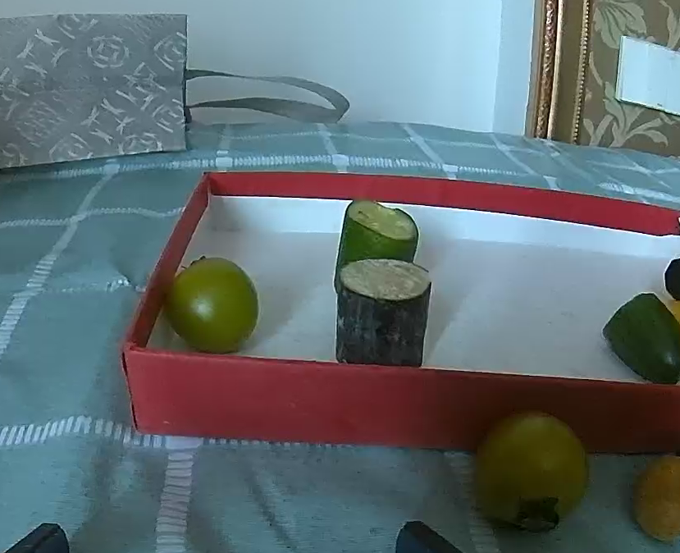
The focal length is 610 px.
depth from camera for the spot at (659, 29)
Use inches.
It's about 28.4 inches away.
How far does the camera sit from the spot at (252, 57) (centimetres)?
Approximately 75.9 centimetres.
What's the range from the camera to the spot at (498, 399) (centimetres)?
I'd estimate 18.7 centimetres.
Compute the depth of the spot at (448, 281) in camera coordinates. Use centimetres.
Maybe 30.6 centimetres.
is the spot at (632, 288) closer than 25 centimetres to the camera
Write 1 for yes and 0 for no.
0
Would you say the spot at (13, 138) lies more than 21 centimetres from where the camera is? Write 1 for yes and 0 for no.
1
